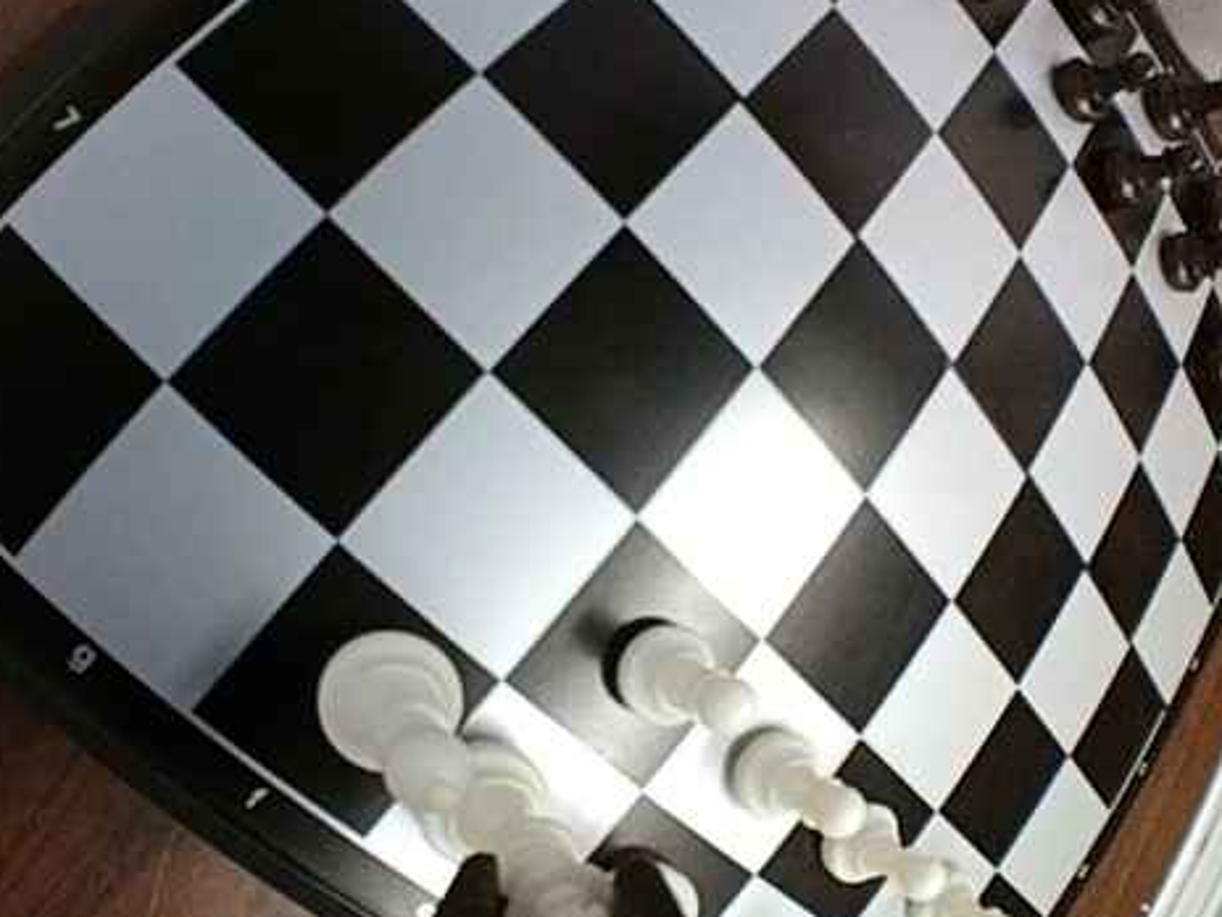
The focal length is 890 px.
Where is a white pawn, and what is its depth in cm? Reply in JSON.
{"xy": [672, 683], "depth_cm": 12.5}
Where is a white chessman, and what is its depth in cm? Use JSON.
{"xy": [859, 857], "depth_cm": 14.2}
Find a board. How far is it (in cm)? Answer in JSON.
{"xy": [567, 238], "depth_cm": 12.9}
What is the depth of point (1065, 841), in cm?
17.5
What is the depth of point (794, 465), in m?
0.143
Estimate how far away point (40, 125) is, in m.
0.103
